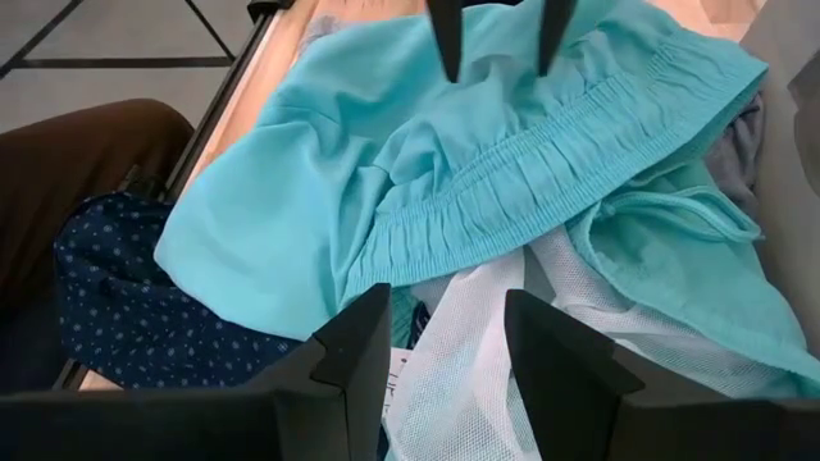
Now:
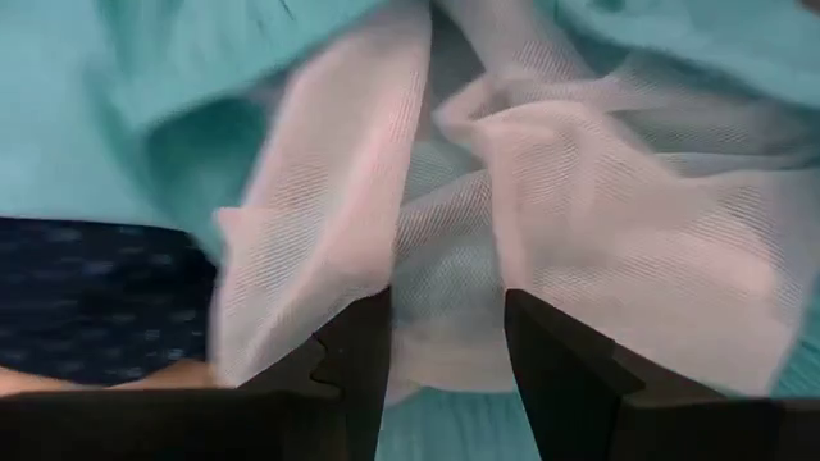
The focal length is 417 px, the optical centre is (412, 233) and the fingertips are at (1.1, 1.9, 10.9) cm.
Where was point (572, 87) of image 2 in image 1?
[603, 314]
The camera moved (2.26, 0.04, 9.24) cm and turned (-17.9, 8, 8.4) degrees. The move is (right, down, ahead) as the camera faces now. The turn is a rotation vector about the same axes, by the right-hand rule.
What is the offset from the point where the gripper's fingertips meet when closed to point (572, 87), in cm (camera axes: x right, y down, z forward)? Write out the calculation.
In image 1: (603, 314)
Lens distortion: small
Without the rotation = (603, 314) rotated by (17.9, -8, -8.4) degrees = (536, 159)
Shift in y = 159 - 87 = 72 px
Pixels from centre = 159 - 233 = -74 px
Depth = (focal length * move down - pixels from centre * move ahead) / shift = (417 * 0.04 - (-74) * 9.24) / 72 = (16.68 - (-683.76)) / 72 = 700.44 / 72 = 9.7 cm
Right of the camera = (x - centre x) * depth / focal length = (572 - 412) * 9.7 / 417 = 3.7 cm
Down from the camera = (y - centre y) * depth / focal length = (87 - 233) * 9.7 / 417 = -3.4 cm
From the fingertips = (right, down, depth) - fingertips = (3.7, -3.4, 9.7) - (1.1, 1.9, 10.9) = (2.6, -5.3, -1.2) cm
Between the fingers? no
